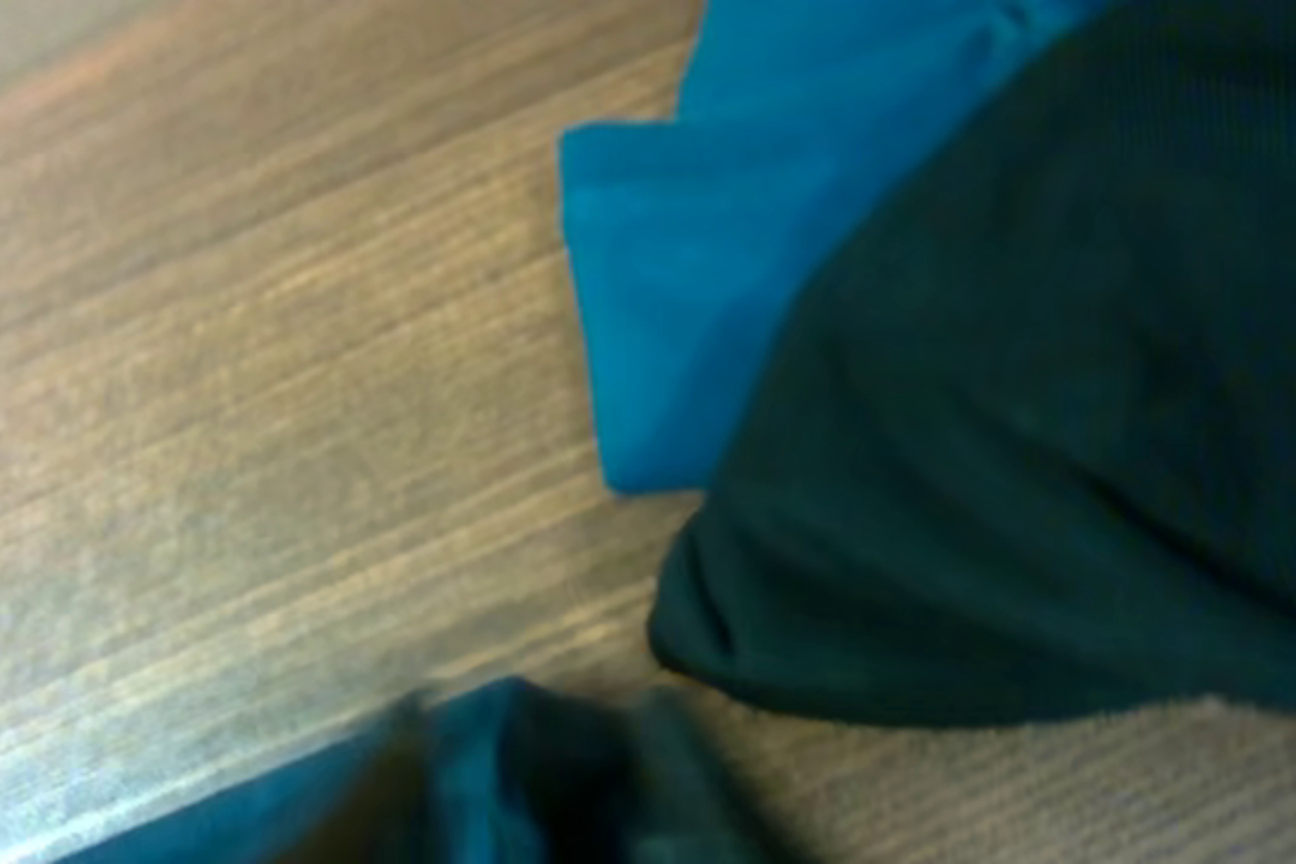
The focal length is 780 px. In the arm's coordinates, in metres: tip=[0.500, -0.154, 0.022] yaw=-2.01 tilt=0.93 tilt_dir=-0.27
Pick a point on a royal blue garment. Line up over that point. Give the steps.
Royal blue garment: at (716, 195)
Going straight down, the gripper lands at: (589, 737)
Offset right in the picture ≈ 0.027 m
Offset up in the picture ≈ 0.096 m
Picture right, in the arm's axes = (cos(yaw), sin(yaw)) = (cos(-2.01), sin(-2.01)) = (-0.425, -0.905)
Picture up, in the arm's axes = (-sin(yaw), cos(yaw)) = (0.905, -0.425)
Move = offset right × picture right + offset up × picture up = 0.027 × (-0.425, -0.905) + 0.096 × (0.905, -0.425) = (0.075, -0.065) m
Goal = tip + move = (0.500, -0.154) + (0.075, -0.065) = (0.575, -0.219) m
Length of the move = √(0.075² + (-0.065)²) = 0.099 m
Lined up before the move (within 0.02 m)? 0.099 ≥ 0.02, so no
